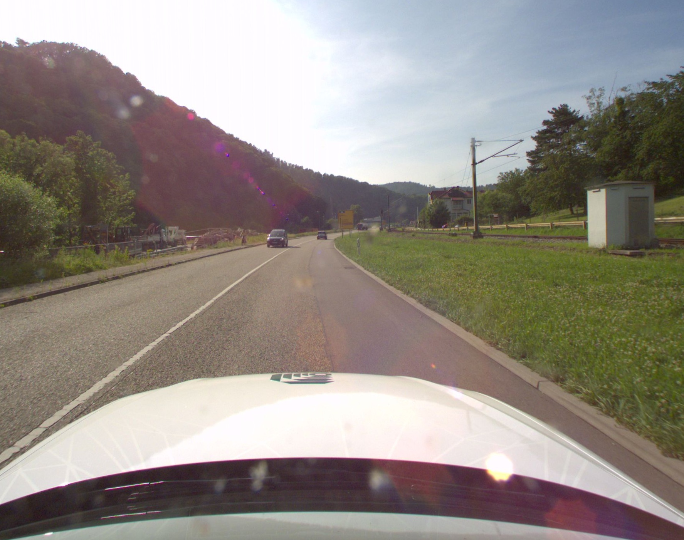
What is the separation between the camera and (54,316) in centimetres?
651

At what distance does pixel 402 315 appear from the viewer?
7.27 m

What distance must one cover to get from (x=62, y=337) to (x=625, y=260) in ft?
50.1

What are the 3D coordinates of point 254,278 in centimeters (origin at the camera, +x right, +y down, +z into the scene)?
(-308, 28, 1262)

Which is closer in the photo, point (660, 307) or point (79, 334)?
point (79, 334)

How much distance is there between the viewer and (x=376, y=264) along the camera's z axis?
1516cm

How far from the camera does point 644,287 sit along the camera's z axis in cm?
831

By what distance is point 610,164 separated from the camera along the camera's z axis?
50.8m

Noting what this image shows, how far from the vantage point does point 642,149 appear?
48645mm

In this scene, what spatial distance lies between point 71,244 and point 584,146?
6633 centimetres

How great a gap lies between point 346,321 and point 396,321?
849mm

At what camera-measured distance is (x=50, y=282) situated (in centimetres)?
1023

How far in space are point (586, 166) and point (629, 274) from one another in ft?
168

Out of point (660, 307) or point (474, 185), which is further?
point (474, 185)

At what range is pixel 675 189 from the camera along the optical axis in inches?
1876

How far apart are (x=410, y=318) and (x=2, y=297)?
9.02 metres

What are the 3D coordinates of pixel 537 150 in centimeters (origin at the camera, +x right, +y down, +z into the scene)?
(3299, -2053, 6725)

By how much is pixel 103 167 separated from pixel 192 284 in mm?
42100

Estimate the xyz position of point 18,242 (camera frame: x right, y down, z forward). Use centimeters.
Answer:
(-1114, -90, 1147)

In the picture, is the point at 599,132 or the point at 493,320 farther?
the point at 599,132

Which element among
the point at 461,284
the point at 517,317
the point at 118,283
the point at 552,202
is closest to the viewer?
the point at 517,317

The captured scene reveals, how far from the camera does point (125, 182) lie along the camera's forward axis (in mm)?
51787

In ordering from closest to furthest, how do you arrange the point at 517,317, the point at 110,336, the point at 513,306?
the point at 110,336
the point at 517,317
the point at 513,306
